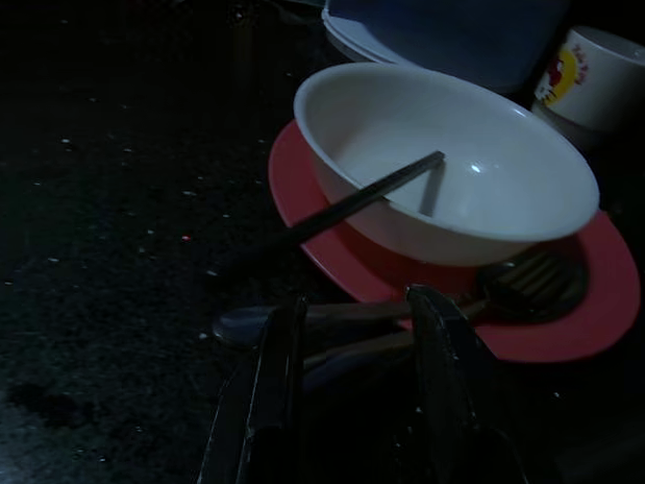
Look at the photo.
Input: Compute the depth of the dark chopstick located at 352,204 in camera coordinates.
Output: The depth is 15.7 cm.
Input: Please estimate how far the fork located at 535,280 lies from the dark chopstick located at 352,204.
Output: Around 10.3 cm, point to point.
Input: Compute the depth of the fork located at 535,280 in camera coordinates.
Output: Depth: 19.7 cm.
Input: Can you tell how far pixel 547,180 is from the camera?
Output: The camera is 22.7 cm from pixel 547,180.
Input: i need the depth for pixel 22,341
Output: Its depth is about 13.8 cm.
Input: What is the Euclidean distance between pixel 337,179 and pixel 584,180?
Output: roughly 12.9 cm
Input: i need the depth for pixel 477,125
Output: Depth: 26.5 cm.
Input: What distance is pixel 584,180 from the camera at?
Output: Approximately 20.9 cm.
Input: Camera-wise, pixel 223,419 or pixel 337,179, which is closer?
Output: The closer one is pixel 223,419.
